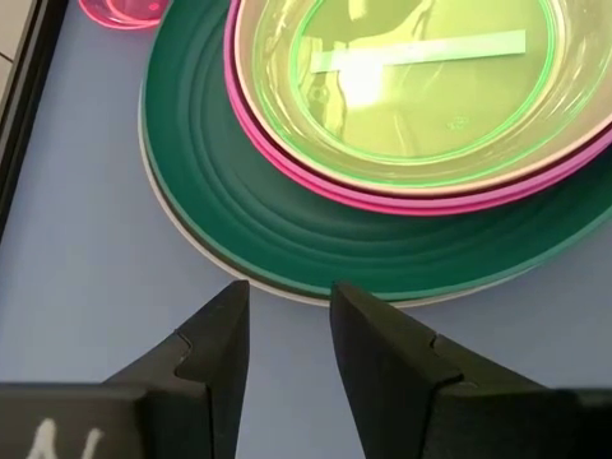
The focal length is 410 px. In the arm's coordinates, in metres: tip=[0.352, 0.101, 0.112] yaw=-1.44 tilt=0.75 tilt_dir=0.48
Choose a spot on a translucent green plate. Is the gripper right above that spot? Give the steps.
Translucent green plate: at (417, 77)
Going straight down, the gripper lands at: (341, 342)
Offset right in the picture ≈ 0.050 m
Offset up in the picture ≈ 0.119 m
Picture right, in the arm's axes = (cos(yaw), sin(yaw)) = (cos(-1.44), sin(-1.44)) = (0.130, -0.991)
Picture up, in the arm's axes = (-sin(yaw), cos(yaw)) = (0.991, 0.130)
Move = offset right × picture right + offset up × picture up = 0.050 × (0.130, -0.991) + 0.119 × (0.991, 0.130) = (0.124, -0.034) m
New position = tip + move = (0.352, 0.101) + (0.124, -0.034) = (0.476, 0.067) m
Distance to move = √(0.124² + (-0.034)²) = 0.129 m
Lined up (within 0.02 m)? 0.129 ≥ 0.02, so no
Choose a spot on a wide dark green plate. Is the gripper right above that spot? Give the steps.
Wide dark green plate: at (223, 191)
Going straight down, the gripper lands at: (341, 342)
Offset right in the picture ≈ -0.054 m
Offset up in the picture ≈ 0.079 m
Picture right, in the arm's axes = (cos(yaw), sin(yaw)) = (cos(-1.44), sin(-1.44)) = (0.130, -0.991)
Picture up, in the arm's axes = (-sin(yaw), cos(yaw)) = (0.991, 0.130)
Move = offset right × picture right + offset up × picture up = -0.054 × (0.130, -0.991) + 0.079 × (0.991, 0.130) = (0.071, 0.064) m
New position = tip + move = (0.352, 0.101) + (0.071, 0.064) = (0.423, 0.165) m
Distance to move = √(0.071² + 0.064²) = 0.096 m
Lined up (within 0.02 m)? 0.096 ≥ 0.02, so no
